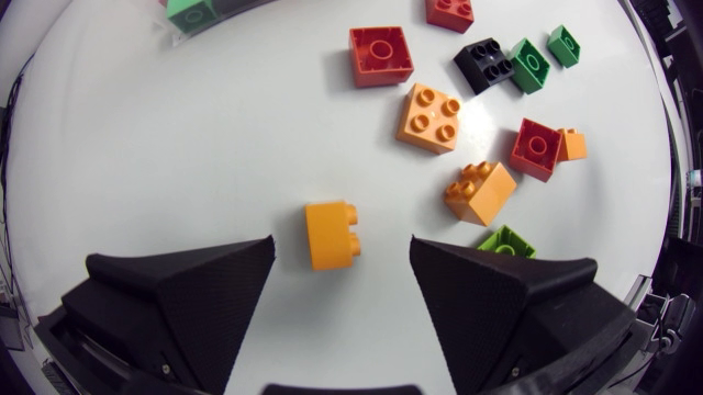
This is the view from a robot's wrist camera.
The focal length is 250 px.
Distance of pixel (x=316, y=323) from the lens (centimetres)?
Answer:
Roughly 14.0 cm.
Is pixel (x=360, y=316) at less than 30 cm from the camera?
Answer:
Yes.
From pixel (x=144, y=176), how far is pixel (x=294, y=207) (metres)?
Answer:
Roughly 0.119 m.
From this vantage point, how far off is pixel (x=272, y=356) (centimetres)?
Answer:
Roughly 13.8 cm.
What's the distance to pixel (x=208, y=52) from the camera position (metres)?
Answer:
Roughly 0.145 m.
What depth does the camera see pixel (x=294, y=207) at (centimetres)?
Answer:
Roughly 14.3 cm.
